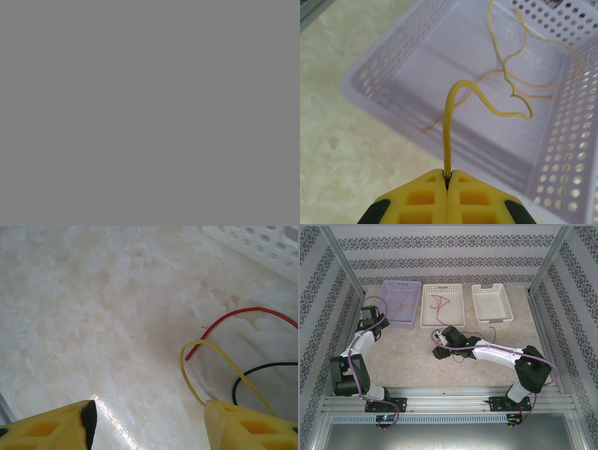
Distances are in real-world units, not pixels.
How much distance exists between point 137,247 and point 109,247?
0.132 ft

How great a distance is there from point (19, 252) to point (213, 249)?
11.74 inches

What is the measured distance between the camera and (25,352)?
0.248 m

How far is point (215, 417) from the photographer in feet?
0.259

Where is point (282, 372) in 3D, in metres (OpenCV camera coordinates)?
(0.124, 0.030, 0.169)

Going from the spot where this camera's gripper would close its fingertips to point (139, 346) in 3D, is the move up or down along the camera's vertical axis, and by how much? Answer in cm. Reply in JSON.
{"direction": "up", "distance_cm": 2.8}

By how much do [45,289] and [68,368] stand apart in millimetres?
125

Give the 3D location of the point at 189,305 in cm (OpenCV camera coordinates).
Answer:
(4.5, -3.8, 20.4)

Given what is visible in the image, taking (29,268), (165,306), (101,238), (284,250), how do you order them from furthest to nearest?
(29,268), (101,238), (165,306), (284,250)

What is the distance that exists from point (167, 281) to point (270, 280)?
4.26 inches

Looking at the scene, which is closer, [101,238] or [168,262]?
[168,262]

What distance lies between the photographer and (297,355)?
0.169 m

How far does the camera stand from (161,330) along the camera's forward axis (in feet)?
0.677

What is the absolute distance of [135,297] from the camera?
0.223m

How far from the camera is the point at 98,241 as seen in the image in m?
0.256

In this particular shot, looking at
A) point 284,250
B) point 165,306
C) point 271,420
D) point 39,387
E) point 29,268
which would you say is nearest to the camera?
point 271,420

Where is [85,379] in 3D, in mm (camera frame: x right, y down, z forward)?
(-75, 47, 217)

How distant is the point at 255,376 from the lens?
0.570ft

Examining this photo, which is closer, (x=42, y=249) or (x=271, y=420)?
(x=271, y=420)

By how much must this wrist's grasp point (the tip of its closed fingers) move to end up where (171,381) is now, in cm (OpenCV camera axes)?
(2.3, 0.9, 9.9)

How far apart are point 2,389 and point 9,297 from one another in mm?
137

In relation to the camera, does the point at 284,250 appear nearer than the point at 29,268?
Yes

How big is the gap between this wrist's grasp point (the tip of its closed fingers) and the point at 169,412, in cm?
10.3

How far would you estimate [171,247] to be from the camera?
22.5 cm

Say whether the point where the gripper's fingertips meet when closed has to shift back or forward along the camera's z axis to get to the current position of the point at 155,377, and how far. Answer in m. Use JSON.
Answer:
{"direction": "forward", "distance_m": 0.104}

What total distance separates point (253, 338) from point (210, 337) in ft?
0.135

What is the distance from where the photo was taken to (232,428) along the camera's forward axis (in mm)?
64
